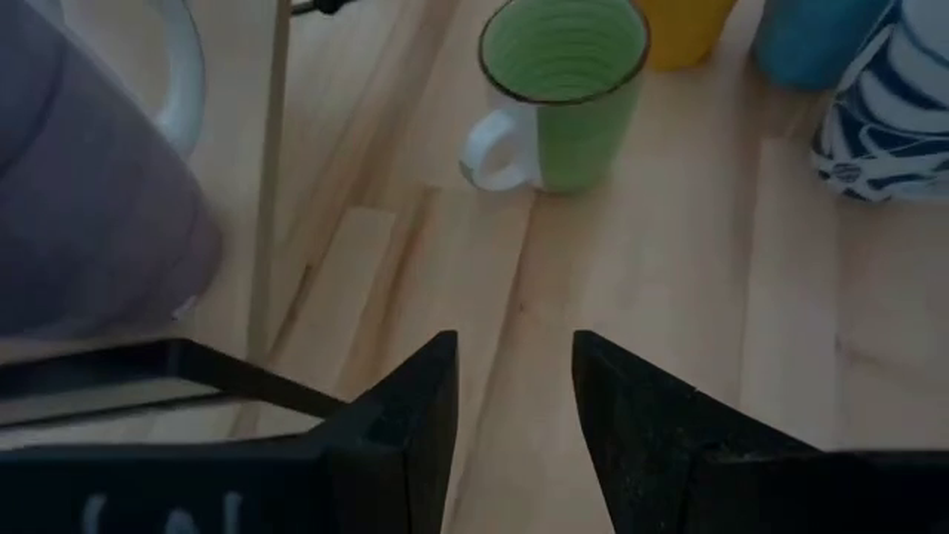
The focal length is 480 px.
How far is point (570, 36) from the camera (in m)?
0.27
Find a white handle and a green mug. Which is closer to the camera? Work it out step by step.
White handle: pixel (496, 131), depth ≈ 25.0 cm
Green mug: pixel (561, 46), depth ≈ 27.9 cm
Depths: 25.0 < 27.9
Closer: white handle
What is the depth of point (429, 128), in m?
0.37
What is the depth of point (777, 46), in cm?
31.7
